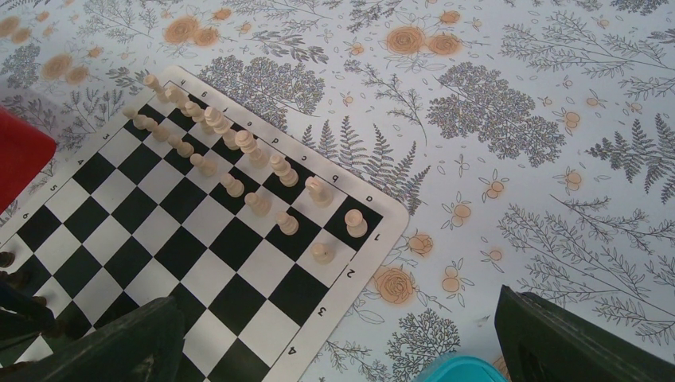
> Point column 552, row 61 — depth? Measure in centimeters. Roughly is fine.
approximately 32 centimeters
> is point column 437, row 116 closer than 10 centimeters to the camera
no
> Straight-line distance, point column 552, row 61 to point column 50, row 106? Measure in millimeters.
approximately 564 millimeters
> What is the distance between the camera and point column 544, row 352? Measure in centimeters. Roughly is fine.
approximately 8 centimeters
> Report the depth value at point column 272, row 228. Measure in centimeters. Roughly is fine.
approximately 30 centimeters
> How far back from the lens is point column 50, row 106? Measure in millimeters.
approximately 412 millimeters
